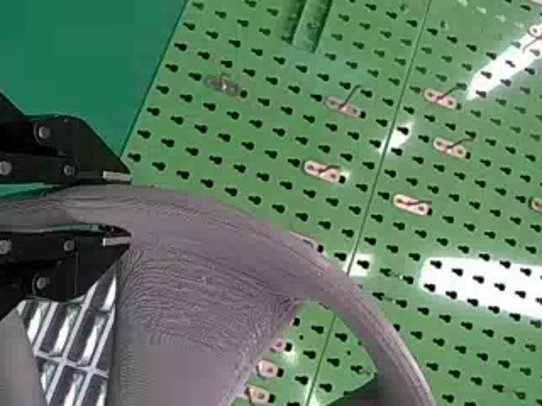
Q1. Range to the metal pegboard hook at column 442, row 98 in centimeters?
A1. about 78.7 cm

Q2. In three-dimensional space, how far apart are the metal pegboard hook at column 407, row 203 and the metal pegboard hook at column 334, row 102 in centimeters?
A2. about 25.8 cm

